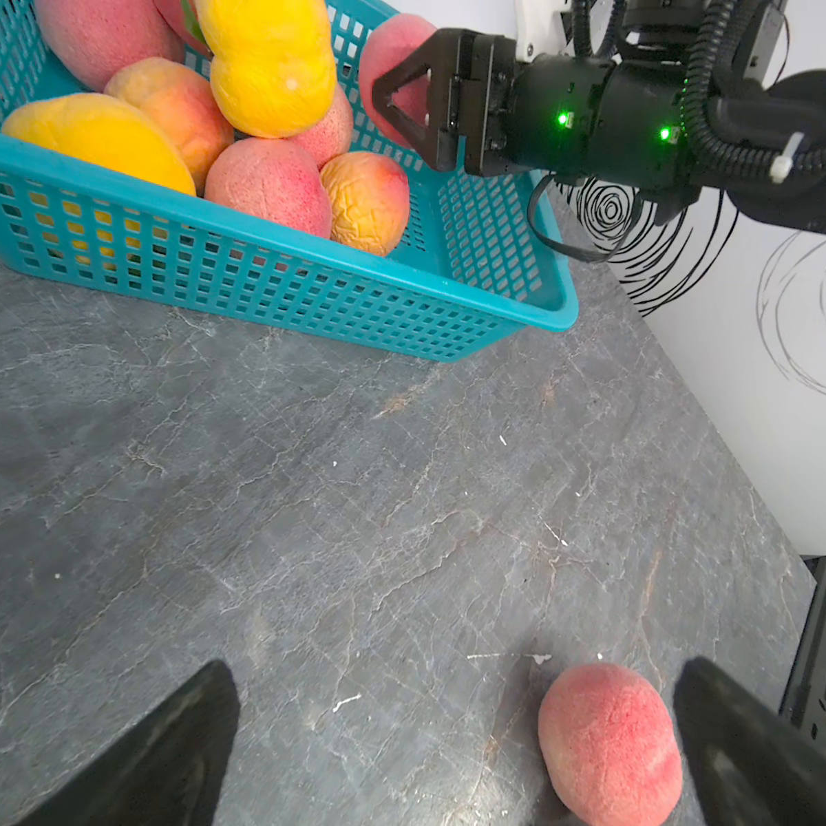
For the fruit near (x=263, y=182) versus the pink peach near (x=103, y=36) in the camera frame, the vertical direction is down.
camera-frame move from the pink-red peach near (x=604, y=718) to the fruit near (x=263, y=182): 7.4 in to the left, 10.8 in up and 0.5 in forward
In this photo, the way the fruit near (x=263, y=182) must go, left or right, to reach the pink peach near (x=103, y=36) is left.
